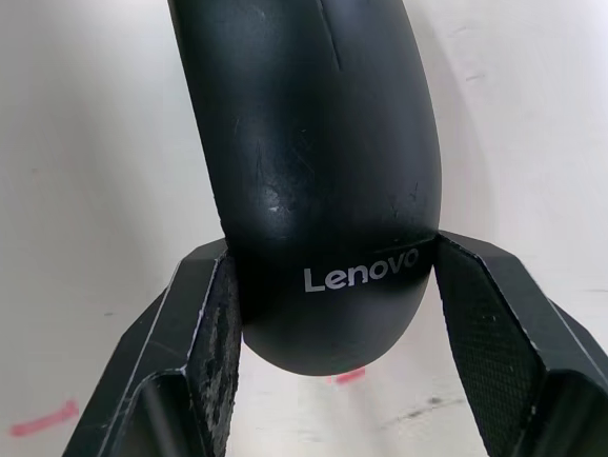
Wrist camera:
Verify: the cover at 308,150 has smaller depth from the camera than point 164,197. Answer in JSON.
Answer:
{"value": true}
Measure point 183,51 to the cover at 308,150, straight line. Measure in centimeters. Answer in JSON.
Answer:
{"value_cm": 3.6}
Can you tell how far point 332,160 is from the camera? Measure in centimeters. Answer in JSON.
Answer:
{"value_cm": 8.0}
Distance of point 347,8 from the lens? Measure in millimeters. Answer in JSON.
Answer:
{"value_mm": 81}
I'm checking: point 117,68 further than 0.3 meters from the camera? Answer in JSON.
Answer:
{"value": false}
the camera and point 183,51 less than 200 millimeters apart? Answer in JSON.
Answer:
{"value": true}
